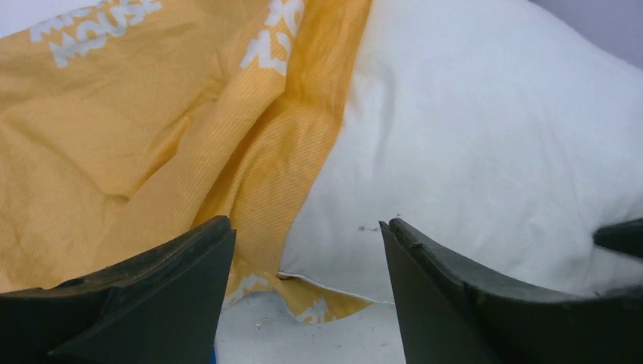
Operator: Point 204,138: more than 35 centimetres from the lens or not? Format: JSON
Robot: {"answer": false}
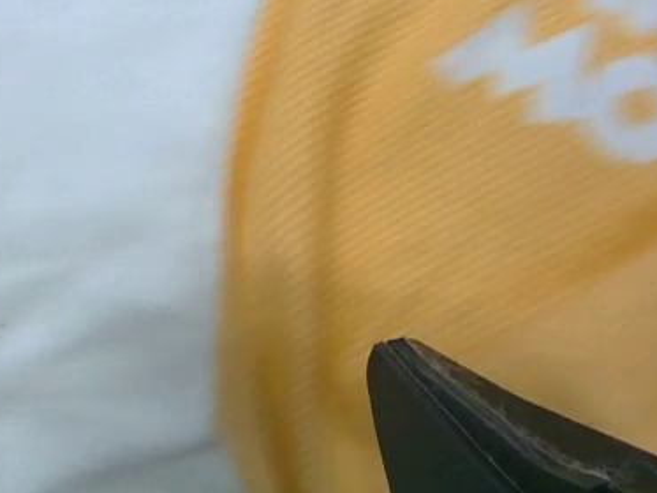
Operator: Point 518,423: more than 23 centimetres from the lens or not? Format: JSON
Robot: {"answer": false}
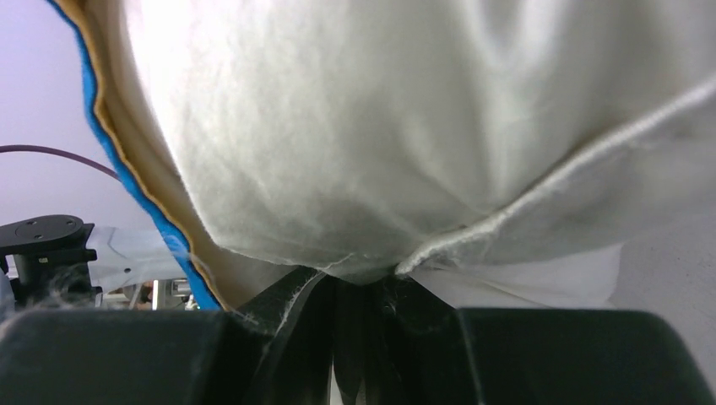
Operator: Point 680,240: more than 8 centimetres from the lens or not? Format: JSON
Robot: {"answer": true}
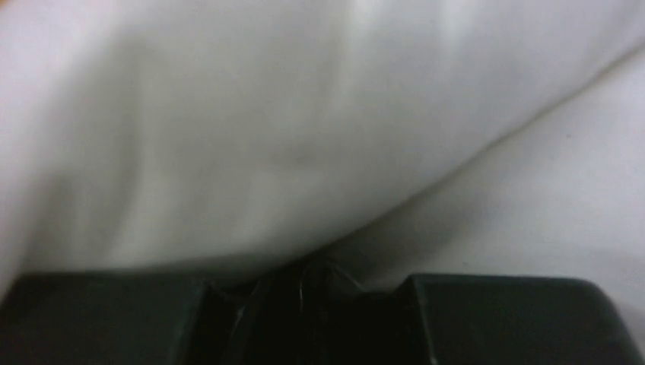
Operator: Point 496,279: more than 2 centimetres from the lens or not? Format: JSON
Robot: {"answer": true}
